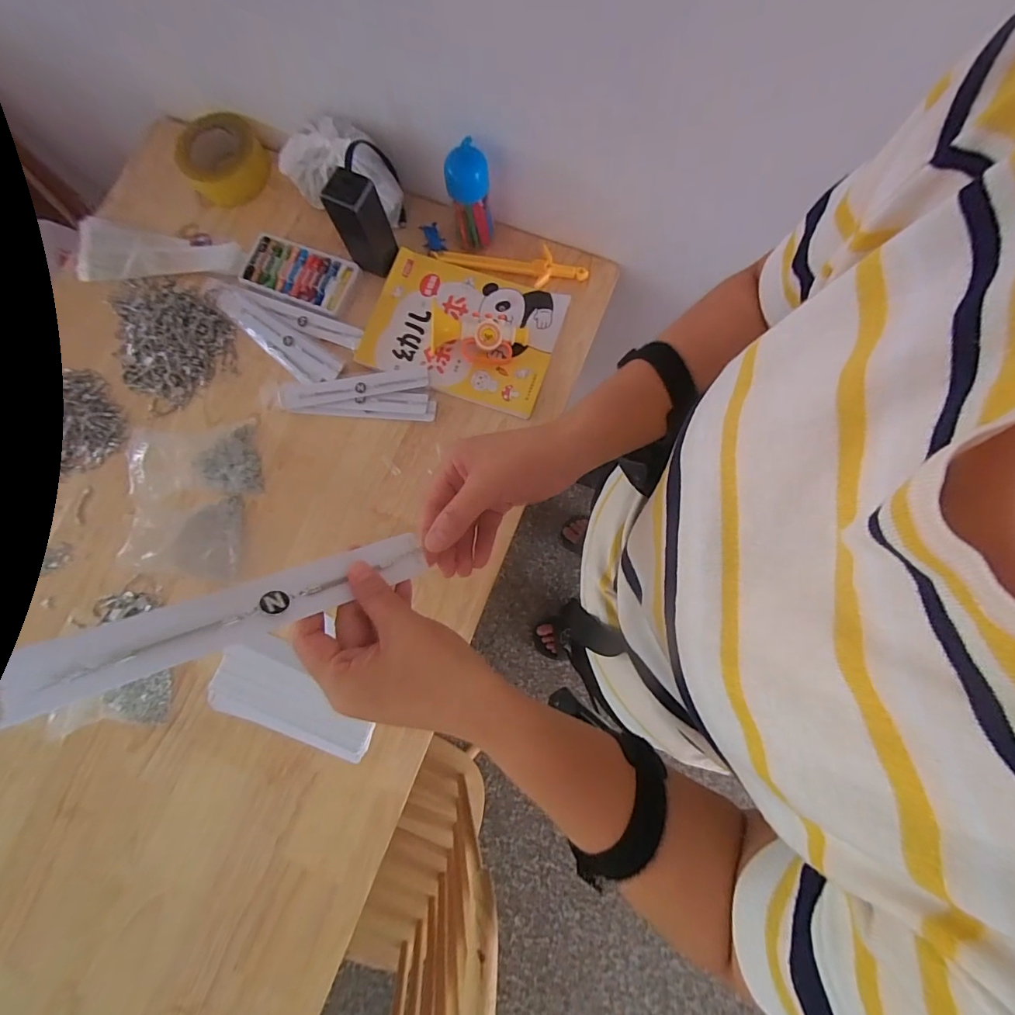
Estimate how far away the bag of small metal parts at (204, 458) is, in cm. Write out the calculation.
Edges: (127, 468), (261, 457)
Physical size ≈ 17.5 cm
Size in pixels = √((261 − 127)² + (468 − 457)²) = 134 px
Focal length ≈ 470 px
Depth = focal length × physical size ÷ size in pixels = 470 × 17.5 ÷ 134 = 61.4 cm
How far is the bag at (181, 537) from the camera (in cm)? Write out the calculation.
Edges: (120, 550), (242, 549)
Physical size ≈ 15.6 cm
Size in pixels = √((242 − 120)² + (550 − 549)²) = 122 px
Depth = focal length × physical size ÷ size in pixels = 470 × 15.6 ÷ 122 = 60.1 cm
